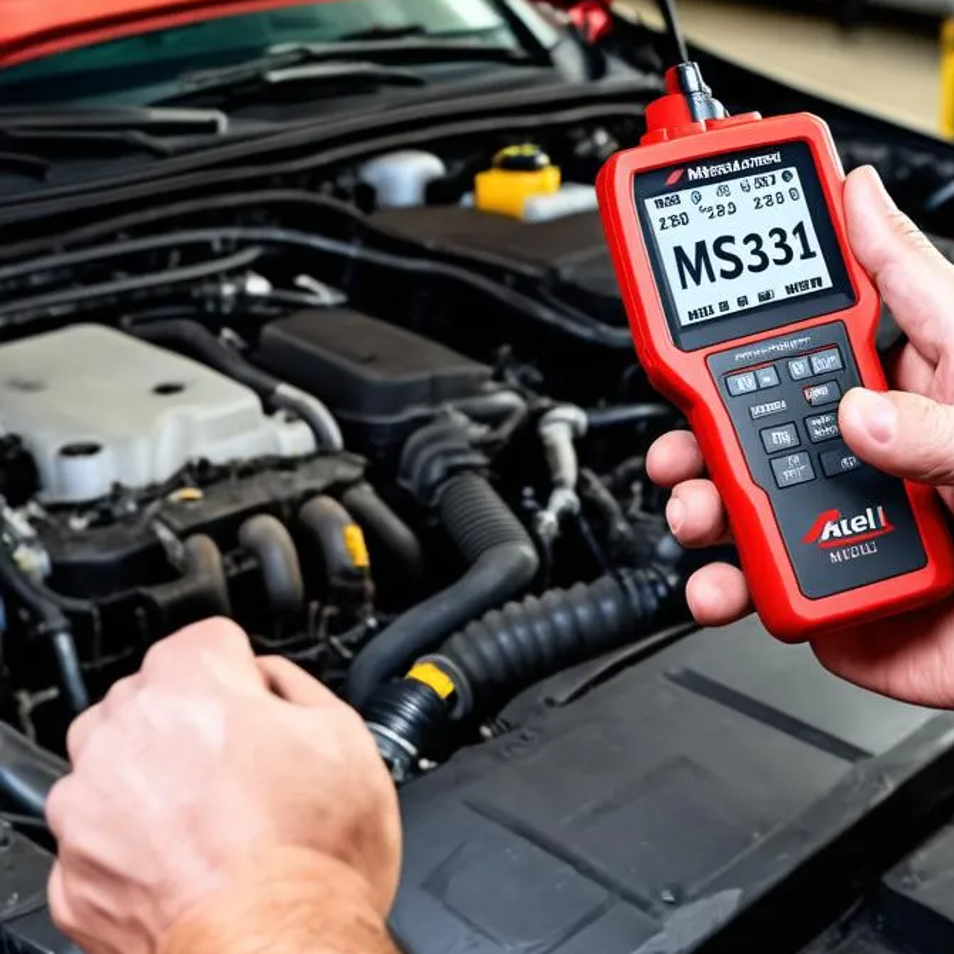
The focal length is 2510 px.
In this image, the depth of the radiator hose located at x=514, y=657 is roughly 100.5 cm.
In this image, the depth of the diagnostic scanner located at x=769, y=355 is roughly 88.2 cm.
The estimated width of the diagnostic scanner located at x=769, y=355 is 8.1 cm.
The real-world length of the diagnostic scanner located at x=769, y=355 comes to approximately 20.4 cm.
